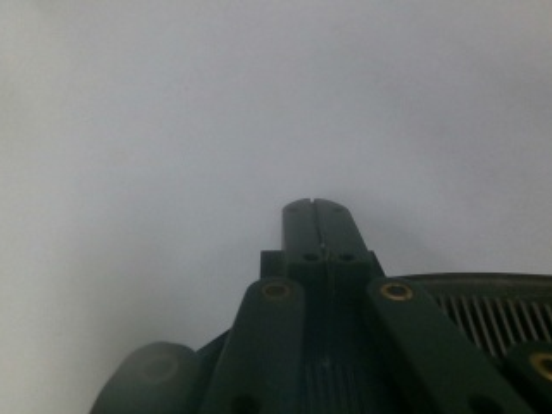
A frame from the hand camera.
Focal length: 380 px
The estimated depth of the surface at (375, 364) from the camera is 2.6 in.
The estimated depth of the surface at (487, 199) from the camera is 4.3 in.
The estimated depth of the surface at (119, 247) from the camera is 4.9 in.
